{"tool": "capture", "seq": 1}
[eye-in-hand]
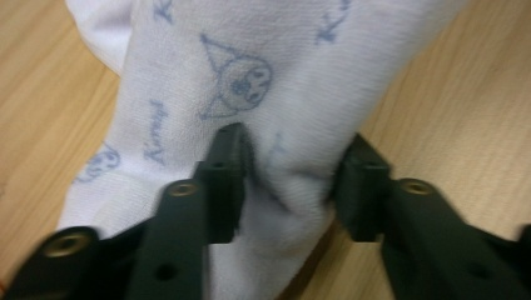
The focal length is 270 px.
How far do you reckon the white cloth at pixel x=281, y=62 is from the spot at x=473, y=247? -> 7.3 cm
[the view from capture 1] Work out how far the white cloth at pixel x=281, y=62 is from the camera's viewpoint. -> 9.3 cm
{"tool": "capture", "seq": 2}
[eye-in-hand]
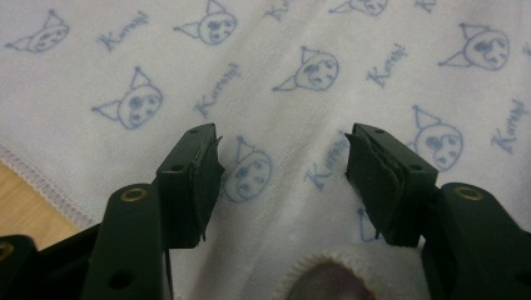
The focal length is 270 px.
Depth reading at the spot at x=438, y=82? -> 13.4 cm
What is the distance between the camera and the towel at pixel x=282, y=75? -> 13.6 cm
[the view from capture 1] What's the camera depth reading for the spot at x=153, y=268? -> 5.0 cm
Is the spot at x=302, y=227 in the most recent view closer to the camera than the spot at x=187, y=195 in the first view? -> no
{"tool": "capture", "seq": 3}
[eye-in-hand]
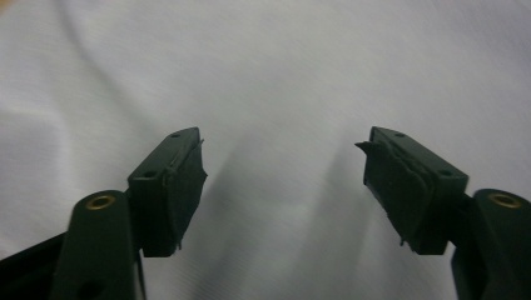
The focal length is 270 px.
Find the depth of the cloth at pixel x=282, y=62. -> 16.2 cm
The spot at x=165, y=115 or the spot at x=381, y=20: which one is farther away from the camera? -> the spot at x=381, y=20
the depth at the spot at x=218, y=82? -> 15.5 cm
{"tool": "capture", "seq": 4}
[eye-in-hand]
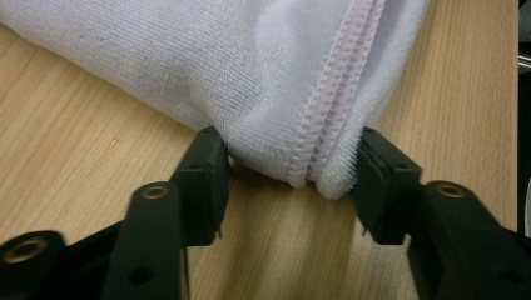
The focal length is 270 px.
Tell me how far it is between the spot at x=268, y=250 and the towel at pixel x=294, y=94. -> 5.9 cm
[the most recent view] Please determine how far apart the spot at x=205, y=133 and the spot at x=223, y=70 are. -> 2.2 cm
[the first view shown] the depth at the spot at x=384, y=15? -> 7.0 cm
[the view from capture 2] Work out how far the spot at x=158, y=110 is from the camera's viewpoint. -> 12.6 cm
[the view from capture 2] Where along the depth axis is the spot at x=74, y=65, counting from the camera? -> 13.7 cm
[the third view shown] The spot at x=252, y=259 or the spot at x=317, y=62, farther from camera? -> the spot at x=317, y=62
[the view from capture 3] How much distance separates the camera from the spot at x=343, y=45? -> 16.7 cm
